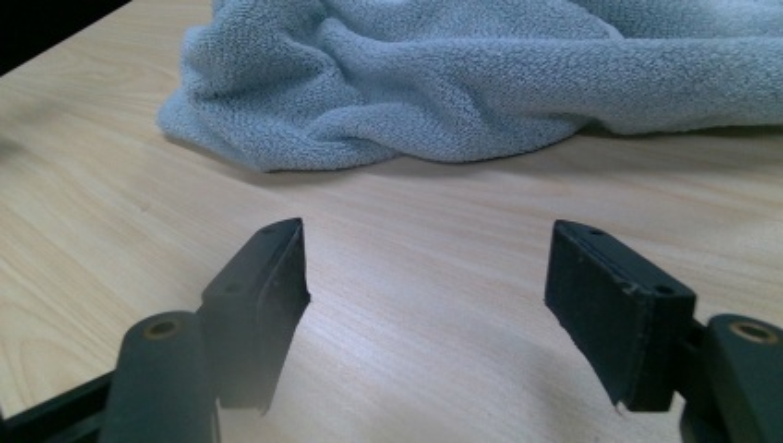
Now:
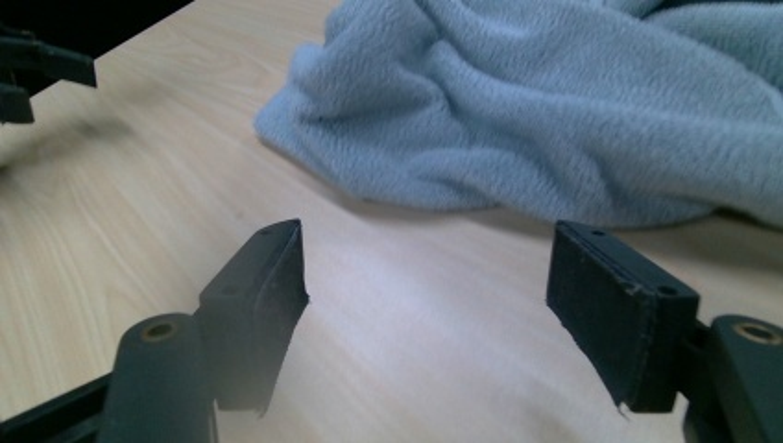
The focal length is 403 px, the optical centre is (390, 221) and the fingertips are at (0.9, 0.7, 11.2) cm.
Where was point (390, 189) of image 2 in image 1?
[291, 152]
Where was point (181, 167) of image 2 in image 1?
[81, 174]
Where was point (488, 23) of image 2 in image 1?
out of view
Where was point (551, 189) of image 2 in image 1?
[436, 127]
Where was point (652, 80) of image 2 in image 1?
[515, 29]
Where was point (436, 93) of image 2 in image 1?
[327, 61]
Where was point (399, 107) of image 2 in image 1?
[293, 77]
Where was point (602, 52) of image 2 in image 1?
[472, 11]
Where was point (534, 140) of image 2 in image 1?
[415, 86]
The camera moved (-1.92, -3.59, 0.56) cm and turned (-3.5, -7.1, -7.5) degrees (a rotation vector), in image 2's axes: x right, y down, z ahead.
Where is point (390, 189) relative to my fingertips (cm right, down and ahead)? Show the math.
Match in image 1: (291, 152)
Lens distortion: small
Without the rotation = (291, 152) rotated by (3.5, 7.1, 7.5) degrees = (353, 119)
Shift in y = 119 - 189 = -70 px
Pixels from centre = 119 - 221 = -102 px
Depth = (focal length * move down - pixels from centre * move ahead) / shift = (403 * (-3.59) - (-102) * 0.56) / (-70) = (-1446.77 - (-57.12)) / (-70) = -1389.65 / (-70) = 19.9 cm
Right of the camera = (x - centre x) * depth / focal length = (390 - 390) * 19.9 / 403 = 0.0 cm
Down from the camera = (y - centre y) * depth / focal length = (189 - 221) * 19.9 / 403 = -1.6 cm
From the fingertips = (right, down, depth) - fingertips = (0.0, -1.6, 19.9) - (0.9, 0.7, 11.2) = (-0.9, -2.3, 8.7) cm
Is that point where the fingertips would close? no
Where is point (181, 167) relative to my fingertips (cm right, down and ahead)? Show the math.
Match in image 1: (81, 174)
Lens distortion: small
Without the rotation = (81, 174) rotated by (3.5, 7.1, 7.5) degrees = (160, 119)
Shift in y = 119 - 167 = -48 px
Pixels from centre = 119 - 221 = -102 px
Depth = (focal length * move down - pixels from centre * move ahead) / shift = (403 * (-3.59) - (-102) * 0.56) / (-48) = (-1446.77 - (-57.12)) / (-48) = -1389.65 / (-48) = 29.0 cm
Right of the camera ~ -15.2 cm
Down from the camera ~ -3.9 cm
From the fingertips = (right, down, depth) - fingertips = (-15.2, -3.9, 29.0) - (0.9, 0.7, 11.2) = (-16.1, -4.6, 17.8) cm
Is that point where the fingertips would close? no
